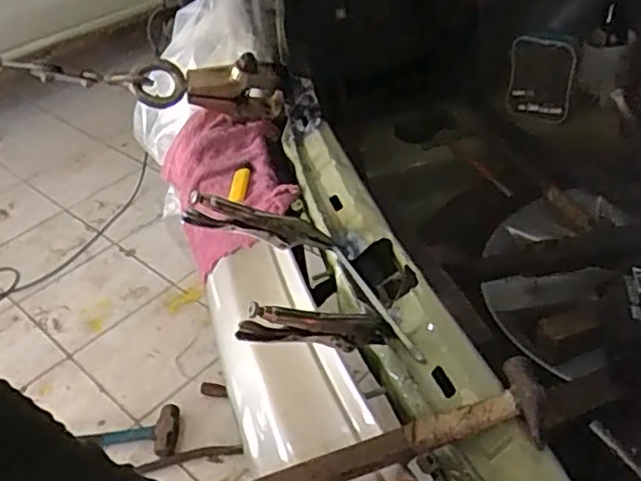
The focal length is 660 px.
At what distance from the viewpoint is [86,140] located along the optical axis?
2543 millimetres

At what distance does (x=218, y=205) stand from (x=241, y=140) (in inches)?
13.80

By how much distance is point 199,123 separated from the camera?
3.187 ft

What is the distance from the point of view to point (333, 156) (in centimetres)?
77.9

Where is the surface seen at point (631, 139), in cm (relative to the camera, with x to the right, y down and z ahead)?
(51.9, -16.8, 106.7)

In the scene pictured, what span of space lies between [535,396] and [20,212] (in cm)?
214.8

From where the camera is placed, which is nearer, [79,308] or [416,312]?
[416,312]

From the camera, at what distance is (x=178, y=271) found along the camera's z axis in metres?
1.80

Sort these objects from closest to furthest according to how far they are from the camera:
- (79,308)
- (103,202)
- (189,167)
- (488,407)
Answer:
1. (488,407)
2. (189,167)
3. (79,308)
4. (103,202)

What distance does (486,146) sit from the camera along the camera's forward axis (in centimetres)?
113.4

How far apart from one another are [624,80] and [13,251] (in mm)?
1778

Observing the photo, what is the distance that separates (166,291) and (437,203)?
0.95m

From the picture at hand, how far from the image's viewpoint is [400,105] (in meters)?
1.22

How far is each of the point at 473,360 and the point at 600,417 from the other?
9.18 inches

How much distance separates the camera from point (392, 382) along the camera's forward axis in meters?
0.56

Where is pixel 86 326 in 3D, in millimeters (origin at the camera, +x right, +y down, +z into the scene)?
(-597, 220, 1713)

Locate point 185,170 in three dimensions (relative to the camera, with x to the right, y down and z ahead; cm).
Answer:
(-19.3, -10.1, 95.3)

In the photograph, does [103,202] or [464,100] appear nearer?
[464,100]

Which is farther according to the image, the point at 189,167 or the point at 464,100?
the point at 464,100

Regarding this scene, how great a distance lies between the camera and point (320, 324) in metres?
0.52

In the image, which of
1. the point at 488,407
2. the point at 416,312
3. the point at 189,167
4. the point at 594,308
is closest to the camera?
the point at 488,407

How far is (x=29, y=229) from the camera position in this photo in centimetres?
213.5

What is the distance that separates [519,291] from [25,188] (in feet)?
6.57
